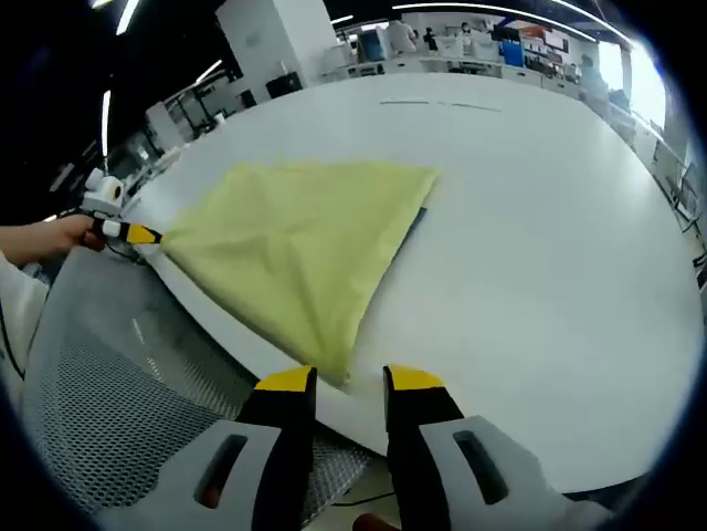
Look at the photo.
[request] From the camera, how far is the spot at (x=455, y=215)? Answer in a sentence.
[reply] From the look of it, the spot at (x=455, y=215) is 191 millimetres from the camera.
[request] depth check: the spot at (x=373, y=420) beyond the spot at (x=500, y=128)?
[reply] no
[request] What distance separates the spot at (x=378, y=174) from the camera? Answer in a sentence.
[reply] The spot at (x=378, y=174) appears at a camera distance of 243 millimetres.
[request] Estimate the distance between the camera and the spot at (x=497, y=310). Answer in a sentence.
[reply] In this image, the depth of the spot at (x=497, y=310) is roughly 130 millimetres.
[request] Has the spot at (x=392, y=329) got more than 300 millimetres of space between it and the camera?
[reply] no
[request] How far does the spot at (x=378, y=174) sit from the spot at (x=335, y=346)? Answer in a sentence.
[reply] A straight line from the spot at (x=335, y=346) to the spot at (x=378, y=174) would be 189 millimetres long.
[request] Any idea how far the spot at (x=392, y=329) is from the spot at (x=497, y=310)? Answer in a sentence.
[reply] In the real scene, the spot at (x=392, y=329) and the spot at (x=497, y=310) are separated by 72 millimetres, point to point.
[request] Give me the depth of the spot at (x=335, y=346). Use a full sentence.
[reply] The camera's distance to the spot at (x=335, y=346) comes out to 136 millimetres.
